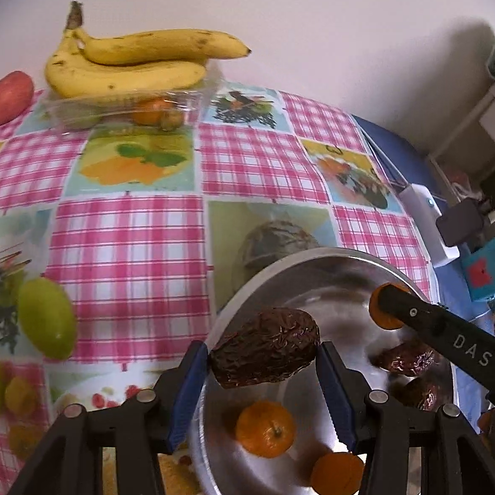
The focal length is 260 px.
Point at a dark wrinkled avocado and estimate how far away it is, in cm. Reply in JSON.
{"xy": [274, 345], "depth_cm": 11.4}
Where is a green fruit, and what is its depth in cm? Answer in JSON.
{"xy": [47, 319], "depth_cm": 10.8}
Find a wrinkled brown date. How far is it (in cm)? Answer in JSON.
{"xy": [410, 359], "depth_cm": 18.4}
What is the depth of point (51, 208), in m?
0.155
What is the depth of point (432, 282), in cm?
25.9
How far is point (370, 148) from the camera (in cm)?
34.7
